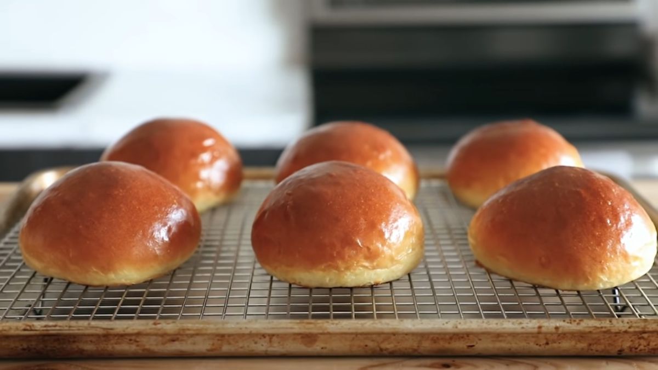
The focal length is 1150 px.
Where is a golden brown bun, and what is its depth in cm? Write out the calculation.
Position in the image: (109, 226)
Opposite edges: (20, 233), (199, 220)
Size in pixels = √((199 − 20)² + (233 − 220)²) = 179 px
Physical size ≈ 10.3 cm
Distance from the camera = focal length × physical size ÷ size in pixels = 1150 × 10.3 ÷ 179 = 66.2 cm
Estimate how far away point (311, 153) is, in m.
0.772
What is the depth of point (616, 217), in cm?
64.3
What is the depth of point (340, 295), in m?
0.649
